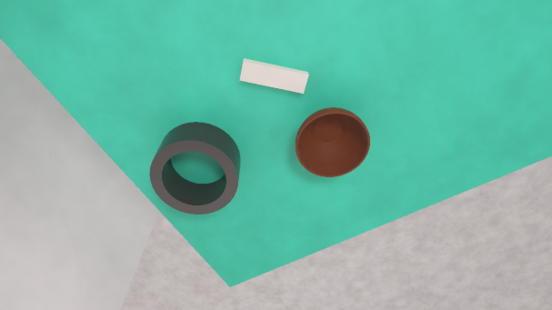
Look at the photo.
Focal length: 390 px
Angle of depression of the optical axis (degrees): 60 deg
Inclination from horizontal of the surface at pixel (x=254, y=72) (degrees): 0 deg
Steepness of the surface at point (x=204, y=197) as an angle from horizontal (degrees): 90 deg
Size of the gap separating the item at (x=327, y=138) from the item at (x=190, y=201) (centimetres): 7.1 centimeters
